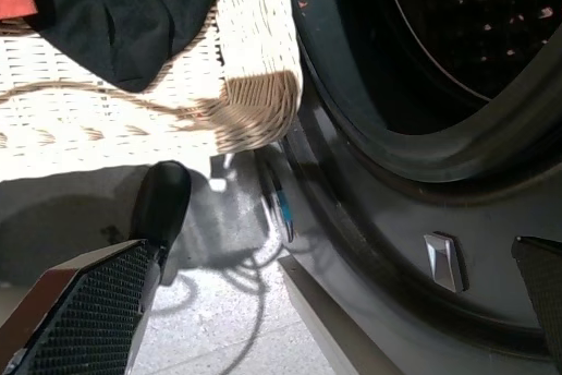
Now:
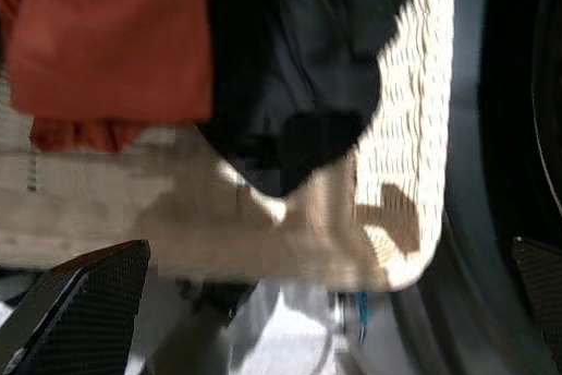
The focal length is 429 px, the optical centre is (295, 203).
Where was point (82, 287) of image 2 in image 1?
on the gripper
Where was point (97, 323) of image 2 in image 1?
on the gripper
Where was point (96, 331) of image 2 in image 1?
on the gripper
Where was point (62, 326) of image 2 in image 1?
on the gripper
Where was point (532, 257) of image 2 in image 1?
on the gripper
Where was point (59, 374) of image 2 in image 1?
on the gripper
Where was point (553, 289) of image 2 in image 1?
on the gripper
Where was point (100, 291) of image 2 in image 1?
on the gripper
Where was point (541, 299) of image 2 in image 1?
on the gripper
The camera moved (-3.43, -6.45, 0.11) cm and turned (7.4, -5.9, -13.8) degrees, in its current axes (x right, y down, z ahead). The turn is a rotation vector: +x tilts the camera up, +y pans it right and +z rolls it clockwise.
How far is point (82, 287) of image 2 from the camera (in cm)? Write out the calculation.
In image 1: it moves with the camera, so can't triangulate
Depth ≈ 7.3 cm
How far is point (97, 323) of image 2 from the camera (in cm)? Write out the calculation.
In image 1: it moves with the camera, so can't triangulate
Depth ≈ 7.8 cm
